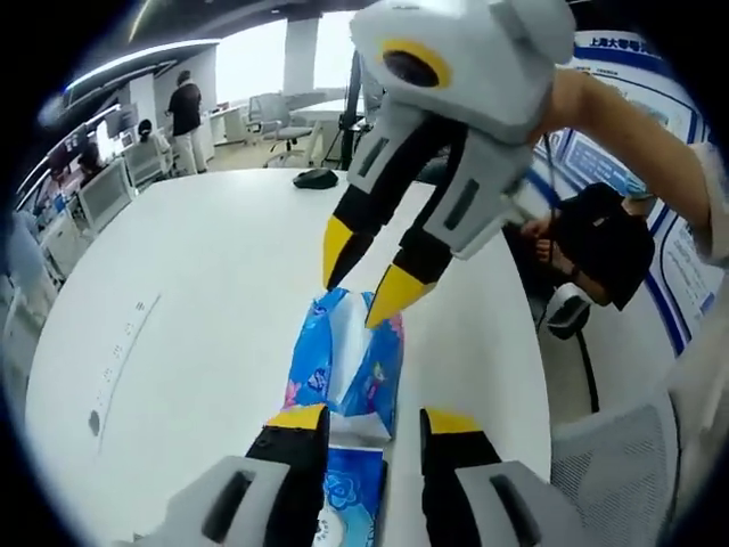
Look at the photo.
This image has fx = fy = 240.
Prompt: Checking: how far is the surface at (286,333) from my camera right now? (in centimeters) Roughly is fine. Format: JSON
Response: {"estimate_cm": 26}

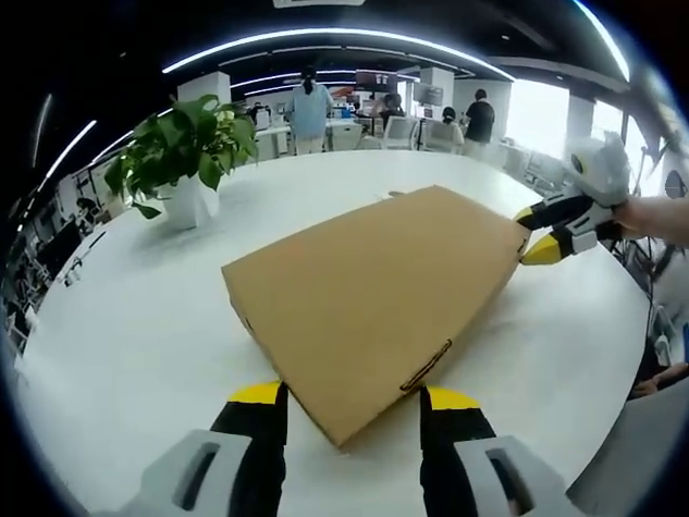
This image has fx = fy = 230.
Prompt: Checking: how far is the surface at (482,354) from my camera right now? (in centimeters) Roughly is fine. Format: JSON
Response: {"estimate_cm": 19}

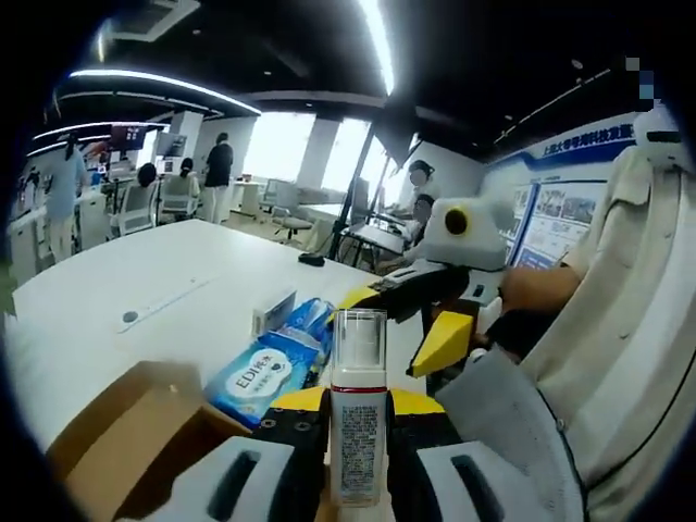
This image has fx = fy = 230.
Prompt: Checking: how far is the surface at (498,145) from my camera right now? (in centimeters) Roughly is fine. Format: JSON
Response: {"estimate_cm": 269}

